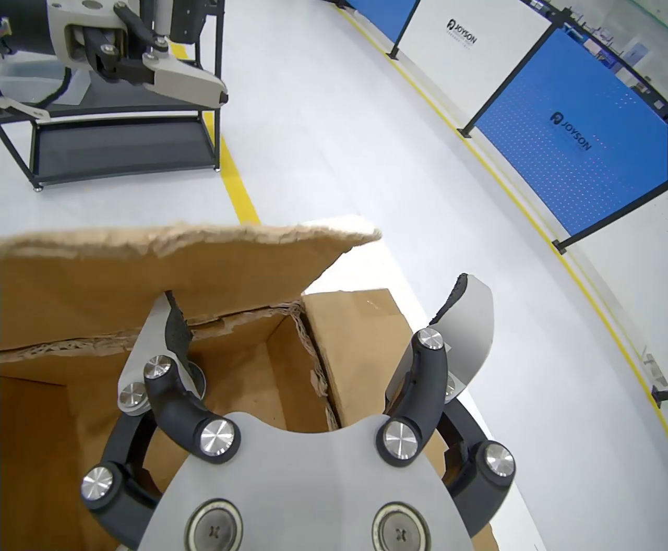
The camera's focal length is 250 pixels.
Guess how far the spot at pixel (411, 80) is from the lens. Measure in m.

It's 2.675 m away.

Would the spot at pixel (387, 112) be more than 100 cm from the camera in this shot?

Yes

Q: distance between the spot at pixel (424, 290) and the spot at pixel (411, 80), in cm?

About 263.5 cm.

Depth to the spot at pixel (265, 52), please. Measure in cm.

Estimated at 198.1 cm.

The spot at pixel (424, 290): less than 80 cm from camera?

No

